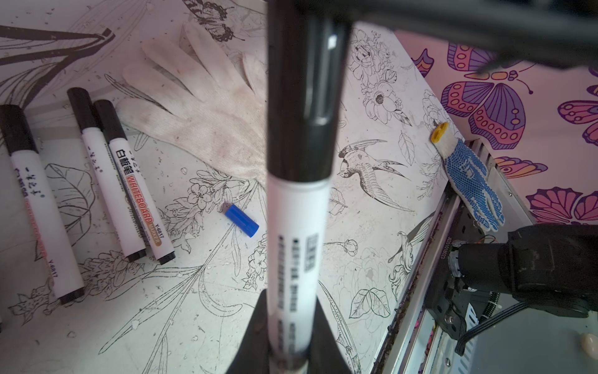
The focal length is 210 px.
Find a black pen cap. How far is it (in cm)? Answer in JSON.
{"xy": [113, 130], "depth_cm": 17.6}
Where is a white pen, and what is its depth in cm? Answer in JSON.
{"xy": [121, 212], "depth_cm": 16.5}
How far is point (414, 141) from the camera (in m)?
0.38
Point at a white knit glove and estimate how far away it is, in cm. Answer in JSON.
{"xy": [215, 121], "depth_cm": 22.1}
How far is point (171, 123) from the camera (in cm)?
20.5
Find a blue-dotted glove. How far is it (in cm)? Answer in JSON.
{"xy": [466, 169], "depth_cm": 40.4}
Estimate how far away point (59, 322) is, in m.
0.14
